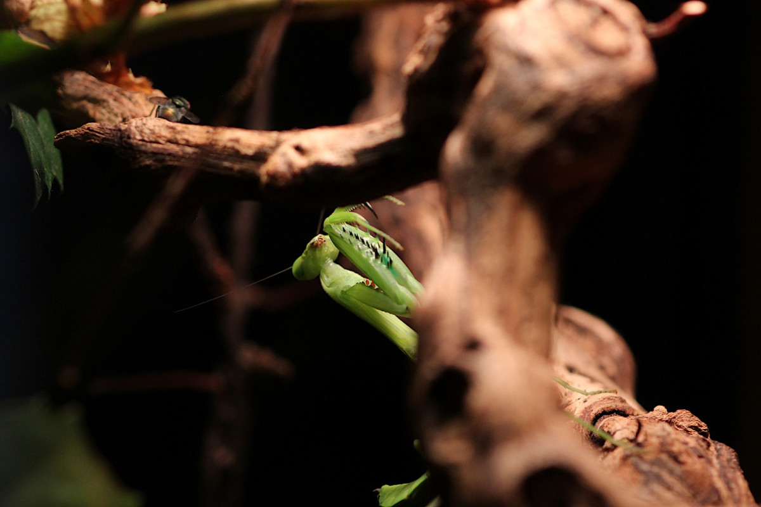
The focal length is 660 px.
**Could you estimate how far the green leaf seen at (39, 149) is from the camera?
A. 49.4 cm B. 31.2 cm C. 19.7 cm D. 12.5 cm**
D

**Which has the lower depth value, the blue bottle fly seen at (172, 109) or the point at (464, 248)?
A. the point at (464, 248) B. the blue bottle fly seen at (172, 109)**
A

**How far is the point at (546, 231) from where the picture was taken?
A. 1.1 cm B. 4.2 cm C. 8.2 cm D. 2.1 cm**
C

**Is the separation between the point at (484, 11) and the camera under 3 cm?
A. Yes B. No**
B

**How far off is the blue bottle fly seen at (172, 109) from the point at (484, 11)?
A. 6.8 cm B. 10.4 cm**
A

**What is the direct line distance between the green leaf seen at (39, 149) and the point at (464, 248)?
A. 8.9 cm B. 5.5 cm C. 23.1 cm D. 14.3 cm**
A

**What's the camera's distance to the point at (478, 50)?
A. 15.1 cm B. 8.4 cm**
B

